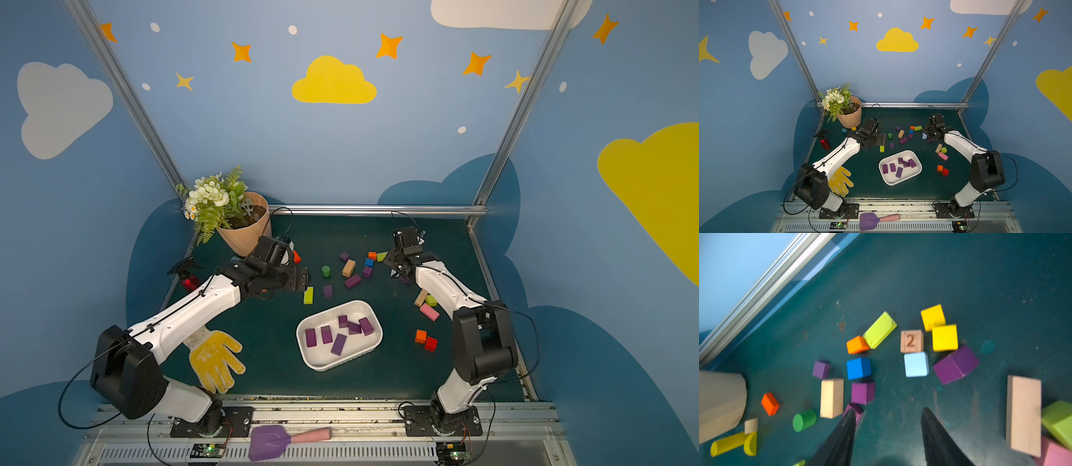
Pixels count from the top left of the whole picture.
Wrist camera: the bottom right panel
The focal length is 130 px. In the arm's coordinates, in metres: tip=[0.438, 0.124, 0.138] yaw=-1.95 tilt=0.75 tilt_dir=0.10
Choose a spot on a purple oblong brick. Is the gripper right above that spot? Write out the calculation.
Purple oblong brick: pixel (955, 364)
Where the gripper would land: (917, 392)
Offset right in the image ≈ 0.055 m
Offset up in the image ≈ 0.039 m
Image right, in the arm's axes = (cos(yaw), sin(yaw)) = (cos(-1.95), sin(-1.95)) = (-0.370, -0.929)
Image up, in the arm's axes = (-sin(yaw), cos(yaw)) = (0.929, -0.370)
Move = offset right · image right + offset up · image up = 0.055 · (-0.370, -0.929) + 0.039 · (0.929, -0.370) = (0.016, -0.066) m
Goal = tip + move = (0.438, 0.124) + (0.016, -0.066) = (0.454, 0.058) m
Length of the move = √(0.016² + (-0.066)²) = 0.068 m
Lined up (within 0.02 m)? 0.068 ≥ 0.02, so no
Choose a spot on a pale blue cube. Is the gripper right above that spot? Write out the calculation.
Pale blue cube: pixel (915, 364)
Where the gripper would land: (917, 392)
Offset right in the image ≈ 0.006 m
Offset up in the image ≈ 0.039 m
Image right, in the arm's axes = (cos(yaw), sin(yaw)) = (cos(-1.95), sin(-1.95)) = (-0.370, -0.929)
Image up, in the arm's axes = (-sin(yaw), cos(yaw)) = (0.929, -0.370)
Move = offset right · image right + offset up · image up = 0.006 · (-0.370, -0.929) + 0.039 · (0.929, -0.370) = (0.034, -0.020) m
Goal = tip + move = (0.438, 0.124) + (0.034, -0.020) = (0.472, 0.104) m
Length of the move = √(0.034² + (-0.020)²) = 0.039 m
Lined up (within 0.02 m)? 0.039 ≥ 0.02, so no
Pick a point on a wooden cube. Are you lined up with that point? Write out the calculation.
Wooden cube: pixel (911, 341)
Where the gripper would land: (917, 392)
Offset right in the image ≈ 0.000 m
Offset up in the image ≈ 0.071 m
Image right, in the arm's axes = (cos(yaw), sin(yaw)) = (cos(-1.95), sin(-1.95)) = (-0.370, -0.929)
Image up, in the arm's axes = (-sin(yaw), cos(yaw)) = (0.929, -0.370)
Move = offset right · image right + offset up · image up = 0.000 · (-0.370, -0.929) + 0.071 · (0.929, -0.370) = (0.066, -0.026) m
Goal = tip + move = (0.438, 0.124) + (0.066, -0.026) = (0.504, 0.098) m
Length of the move = √(0.066² + (-0.026)²) = 0.071 m
Lined up (within 0.02 m)? 0.071 ≥ 0.02, so no
